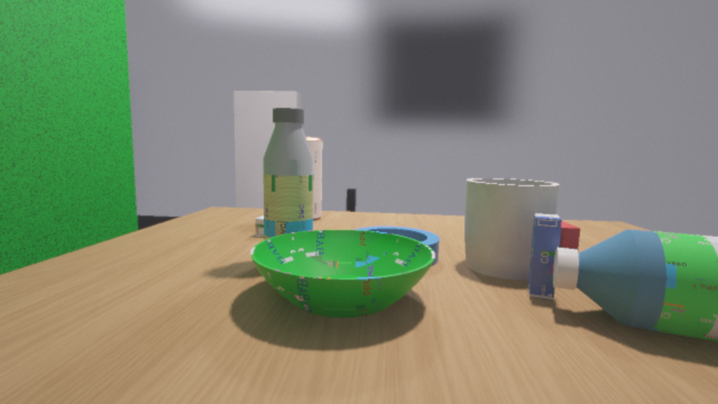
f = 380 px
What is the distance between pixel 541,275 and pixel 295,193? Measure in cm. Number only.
22.4
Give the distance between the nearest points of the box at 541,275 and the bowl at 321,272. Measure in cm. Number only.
8.3
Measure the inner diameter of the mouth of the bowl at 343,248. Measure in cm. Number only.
13.9
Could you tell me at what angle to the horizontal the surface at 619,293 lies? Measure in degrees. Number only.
82
